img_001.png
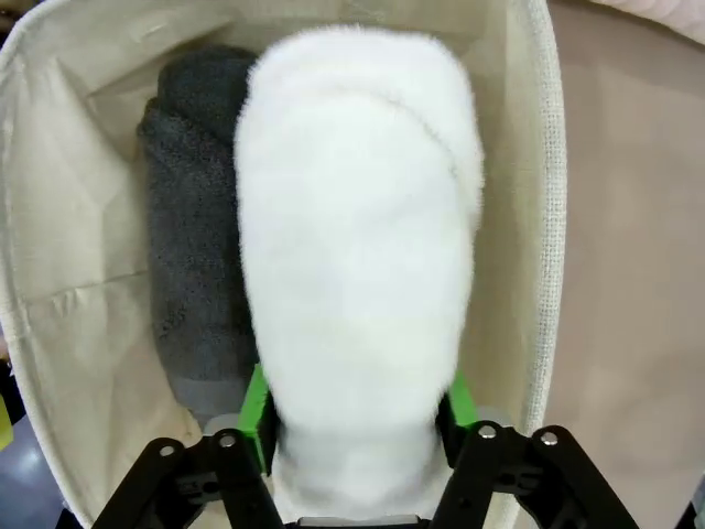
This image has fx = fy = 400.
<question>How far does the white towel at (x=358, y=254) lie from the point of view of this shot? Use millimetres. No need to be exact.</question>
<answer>I'd estimate 105 mm.</answer>
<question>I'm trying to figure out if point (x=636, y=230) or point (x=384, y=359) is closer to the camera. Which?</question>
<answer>point (x=384, y=359)</answer>
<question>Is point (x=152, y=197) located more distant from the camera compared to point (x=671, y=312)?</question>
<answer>No.</answer>
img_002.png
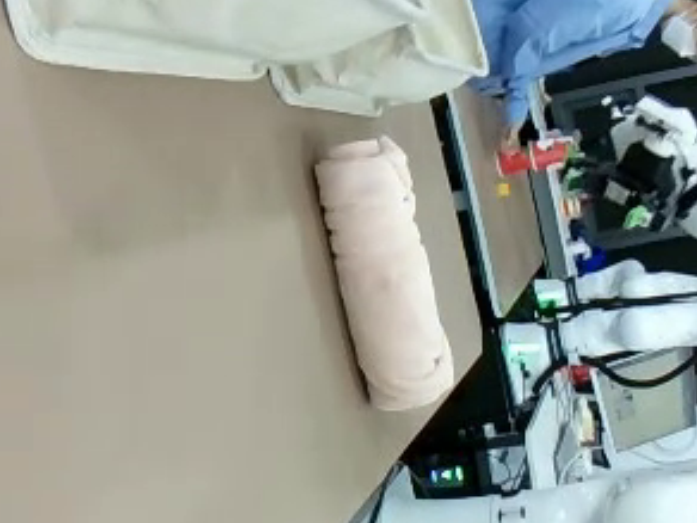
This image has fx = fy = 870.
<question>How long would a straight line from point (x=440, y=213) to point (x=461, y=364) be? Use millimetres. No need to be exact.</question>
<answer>My estimate is 196 mm.</answer>
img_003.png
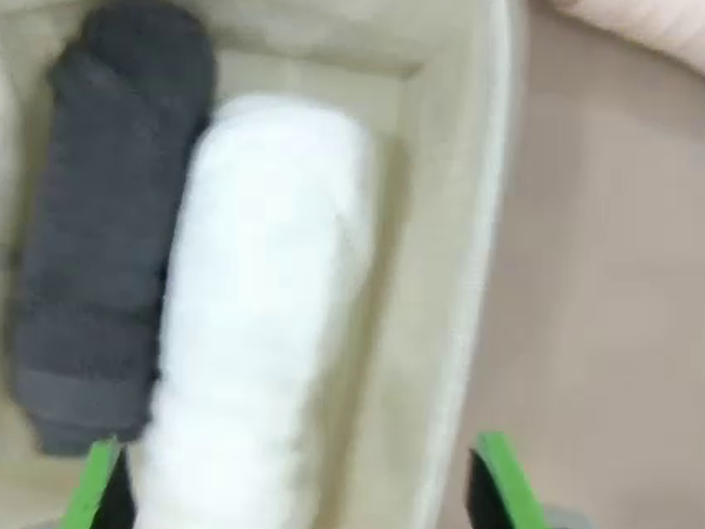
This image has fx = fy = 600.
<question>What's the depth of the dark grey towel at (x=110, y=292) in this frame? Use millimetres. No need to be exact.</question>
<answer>232 mm or so.</answer>
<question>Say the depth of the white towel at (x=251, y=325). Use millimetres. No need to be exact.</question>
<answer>Estimated at 237 mm.</answer>
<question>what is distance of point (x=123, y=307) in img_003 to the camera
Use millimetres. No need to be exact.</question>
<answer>Looks like 235 mm.</answer>
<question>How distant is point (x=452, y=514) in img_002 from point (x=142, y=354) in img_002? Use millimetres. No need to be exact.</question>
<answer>Looks like 743 mm.</answer>
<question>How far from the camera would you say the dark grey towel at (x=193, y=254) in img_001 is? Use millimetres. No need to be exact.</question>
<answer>Maybe 177 mm.</answer>
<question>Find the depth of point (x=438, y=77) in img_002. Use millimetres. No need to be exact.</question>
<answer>I'd estimate 763 mm.</answer>
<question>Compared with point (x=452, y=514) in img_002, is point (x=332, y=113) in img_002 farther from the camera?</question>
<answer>No.</answer>
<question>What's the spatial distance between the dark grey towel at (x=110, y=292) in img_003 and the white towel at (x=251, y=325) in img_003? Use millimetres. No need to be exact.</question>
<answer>It's about 60 mm.</answer>
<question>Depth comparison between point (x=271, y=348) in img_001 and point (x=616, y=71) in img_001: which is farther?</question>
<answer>Probably point (x=616, y=71) in img_001.</answer>
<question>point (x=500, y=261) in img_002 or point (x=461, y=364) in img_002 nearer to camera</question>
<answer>Point (x=461, y=364) in img_002, by the look of it.</answer>
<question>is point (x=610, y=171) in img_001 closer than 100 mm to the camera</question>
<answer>No.</answer>
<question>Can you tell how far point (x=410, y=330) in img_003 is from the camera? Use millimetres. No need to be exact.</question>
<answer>273 mm from the camera.</answer>
